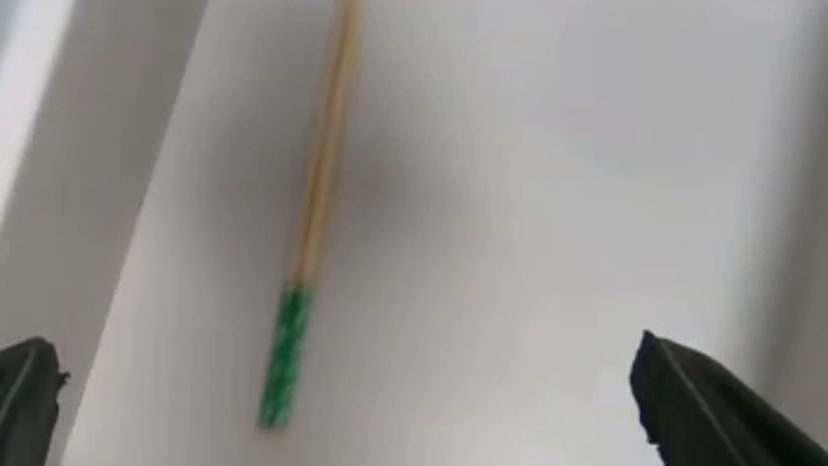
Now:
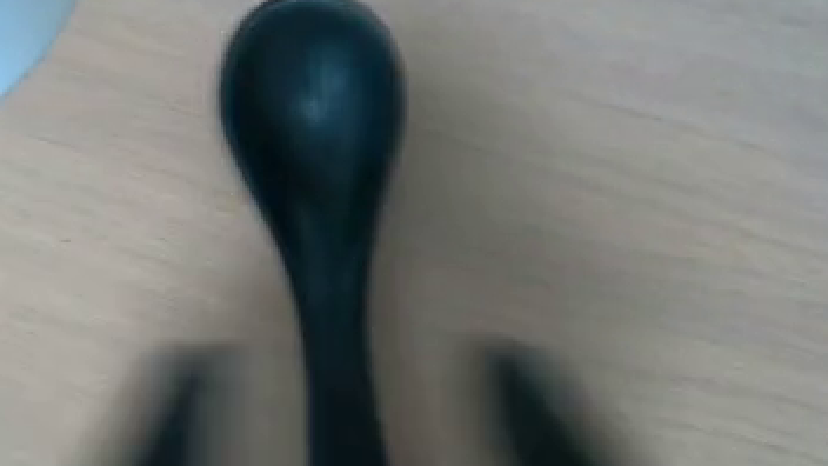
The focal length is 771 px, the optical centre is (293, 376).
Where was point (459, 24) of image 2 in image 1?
out of view
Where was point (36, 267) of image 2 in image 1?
out of view
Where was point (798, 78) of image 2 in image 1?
out of view
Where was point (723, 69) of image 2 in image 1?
out of view
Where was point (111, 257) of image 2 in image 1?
out of view
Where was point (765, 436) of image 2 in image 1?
out of view
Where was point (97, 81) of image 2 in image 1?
out of view
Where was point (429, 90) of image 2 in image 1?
out of view
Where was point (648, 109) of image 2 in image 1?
out of view
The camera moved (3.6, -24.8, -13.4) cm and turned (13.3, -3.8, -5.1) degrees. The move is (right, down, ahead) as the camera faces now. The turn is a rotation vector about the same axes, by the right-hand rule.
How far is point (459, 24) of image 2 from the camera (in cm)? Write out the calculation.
Match in image 1: out of view, so can't triangulate
Depth: about 23.6 cm
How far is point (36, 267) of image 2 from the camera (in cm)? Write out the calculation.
Match in image 1: out of view, so can't triangulate
Depth: about 21.1 cm
